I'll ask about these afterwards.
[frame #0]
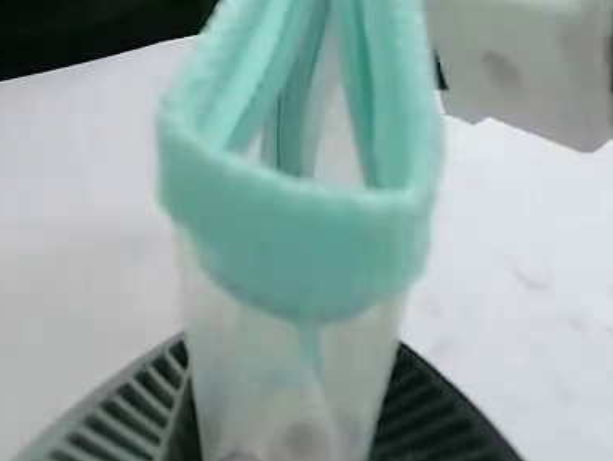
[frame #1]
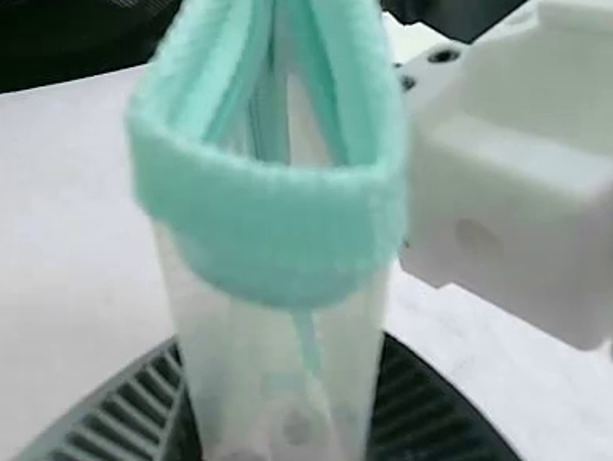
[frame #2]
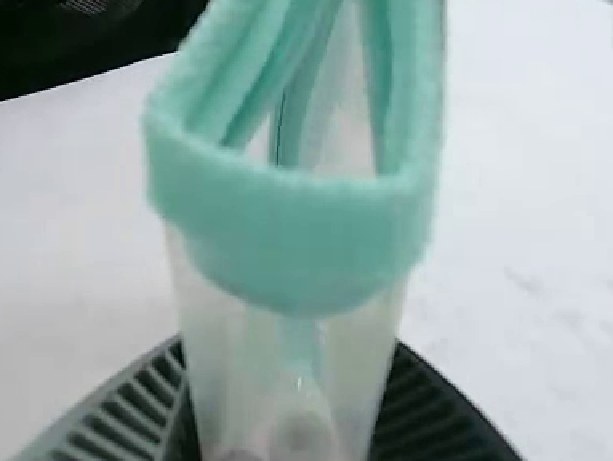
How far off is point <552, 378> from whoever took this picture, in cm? 26.3 centimeters
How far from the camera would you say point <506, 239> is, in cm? 30.3 centimeters
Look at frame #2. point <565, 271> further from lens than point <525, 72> nope
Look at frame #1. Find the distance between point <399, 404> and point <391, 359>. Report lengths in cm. 0.9 centimeters
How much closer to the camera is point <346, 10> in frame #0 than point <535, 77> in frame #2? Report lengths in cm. 25.3 centimeters
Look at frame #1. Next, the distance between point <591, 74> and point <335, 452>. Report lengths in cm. 6.0 centimeters
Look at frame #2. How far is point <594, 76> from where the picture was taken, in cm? 36.2 centimeters
